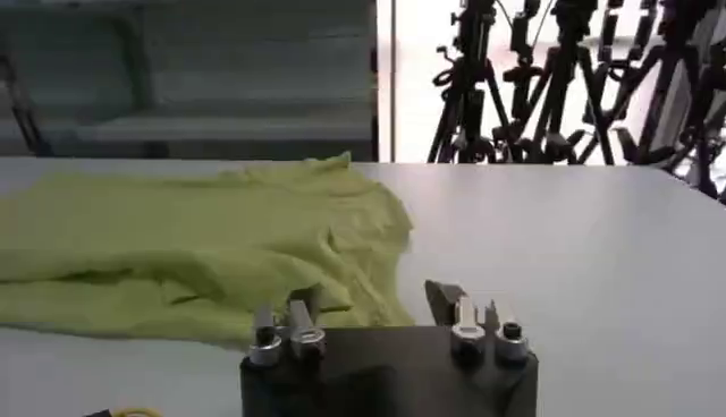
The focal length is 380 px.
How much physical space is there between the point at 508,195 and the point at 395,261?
0.190m

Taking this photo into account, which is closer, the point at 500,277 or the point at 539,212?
the point at 500,277

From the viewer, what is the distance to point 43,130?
1039mm

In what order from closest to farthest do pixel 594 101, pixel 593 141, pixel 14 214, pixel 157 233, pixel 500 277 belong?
pixel 500 277
pixel 157 233
pixel 14 214
pixel 594 101
pixel 593 141

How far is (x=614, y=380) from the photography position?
206mm

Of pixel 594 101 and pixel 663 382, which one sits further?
pixel 594 101

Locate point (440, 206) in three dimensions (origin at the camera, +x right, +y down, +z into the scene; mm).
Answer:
(79, -10, 405)

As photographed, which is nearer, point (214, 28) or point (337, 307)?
point (337, 307)

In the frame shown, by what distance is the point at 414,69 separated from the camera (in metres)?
1.291

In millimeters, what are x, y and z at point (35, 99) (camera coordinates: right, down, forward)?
(-911, -320, 1021)

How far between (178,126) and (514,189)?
101.1cm

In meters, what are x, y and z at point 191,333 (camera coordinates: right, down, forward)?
(-0.116, 0.078, 0.246)

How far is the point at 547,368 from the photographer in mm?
215

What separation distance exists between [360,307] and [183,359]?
0.115m

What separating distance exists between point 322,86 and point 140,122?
599 millimetres

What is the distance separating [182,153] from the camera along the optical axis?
1.448 metres

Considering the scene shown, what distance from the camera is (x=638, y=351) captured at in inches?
8.78

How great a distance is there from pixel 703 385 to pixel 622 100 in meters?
1.206

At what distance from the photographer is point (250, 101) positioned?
1.333 m

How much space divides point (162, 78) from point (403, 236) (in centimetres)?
140.2

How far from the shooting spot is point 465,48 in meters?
1.017

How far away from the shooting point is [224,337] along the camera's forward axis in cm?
24.3

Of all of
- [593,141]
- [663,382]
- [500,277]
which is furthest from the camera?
[593,141]
